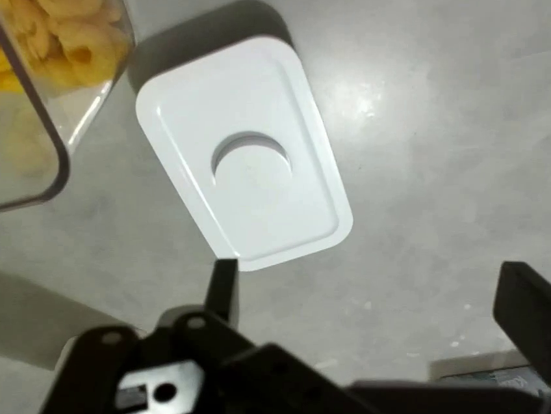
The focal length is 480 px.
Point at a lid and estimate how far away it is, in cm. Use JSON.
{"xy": [197, 93], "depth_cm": 28.4}
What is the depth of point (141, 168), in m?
0.349
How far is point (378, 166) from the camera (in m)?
0.355
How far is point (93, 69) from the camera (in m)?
0.250
